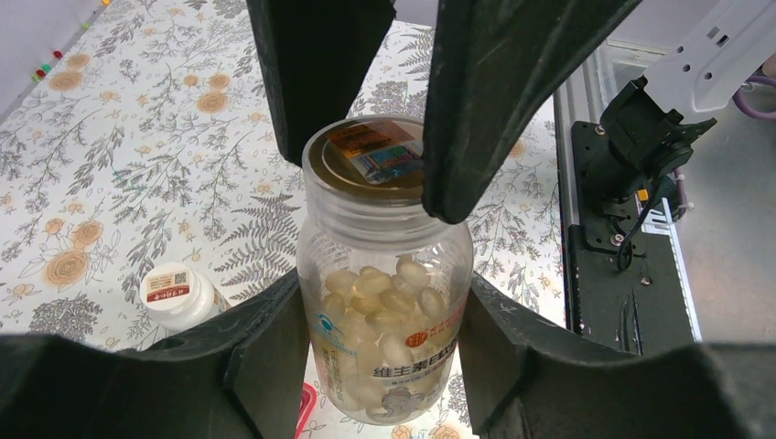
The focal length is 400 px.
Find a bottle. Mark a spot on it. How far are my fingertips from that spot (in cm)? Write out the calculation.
Where the fingertips would meet: pixel (384, 273), depth ≈ 14.9 cm
Bottle: pixel (383, 260), depth ≈ 9.2 cm
Forward = object depth − fingertip depth = 9.2 − 14.9 = -5.7 cm
Right of the fingertips ≈ 0.1 cm
Down from the fingertips ≈ -1.0 cm
Total distance = √(forward² + right² + down²) = √((-5.7)² + 0.1² + (-1.0)²) = 5.8 cm
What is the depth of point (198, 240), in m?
0.43
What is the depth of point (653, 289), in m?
0.43
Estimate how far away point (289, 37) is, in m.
0.09
